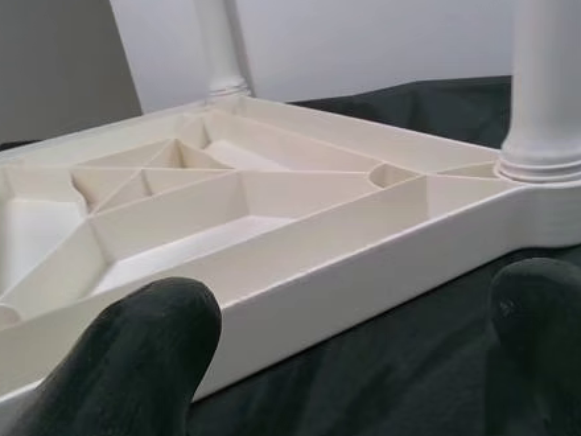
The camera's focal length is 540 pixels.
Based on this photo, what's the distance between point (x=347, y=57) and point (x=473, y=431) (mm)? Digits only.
558

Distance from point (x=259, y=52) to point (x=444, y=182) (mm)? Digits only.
459

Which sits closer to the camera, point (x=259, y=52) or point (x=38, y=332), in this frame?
point (x=38, y=332)

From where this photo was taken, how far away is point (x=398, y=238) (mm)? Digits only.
213

